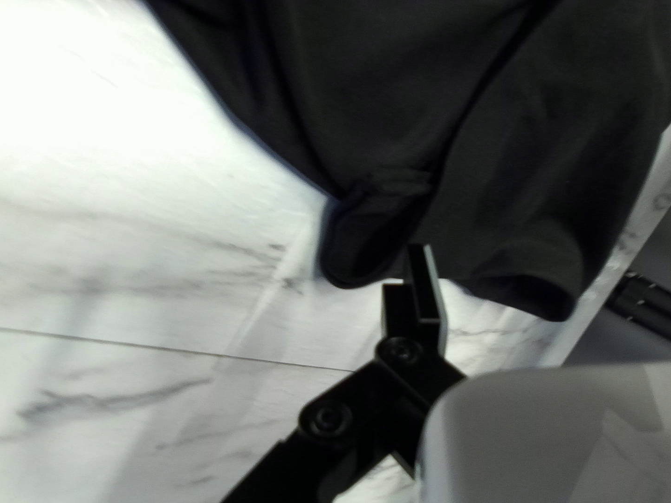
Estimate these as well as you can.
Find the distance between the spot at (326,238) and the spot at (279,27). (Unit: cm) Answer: Just about 9.6 centimetres.
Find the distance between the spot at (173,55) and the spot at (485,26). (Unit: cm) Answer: Just about 11.0 centimetres.
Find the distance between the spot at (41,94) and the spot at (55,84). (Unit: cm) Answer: Just about 0.4 centimetres.
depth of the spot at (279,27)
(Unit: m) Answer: It's 0.137 metres away.
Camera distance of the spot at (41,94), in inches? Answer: The spot at (41,94) sits about 5.1 inches away.
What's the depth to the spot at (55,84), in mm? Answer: The depth is 131 millimetres.
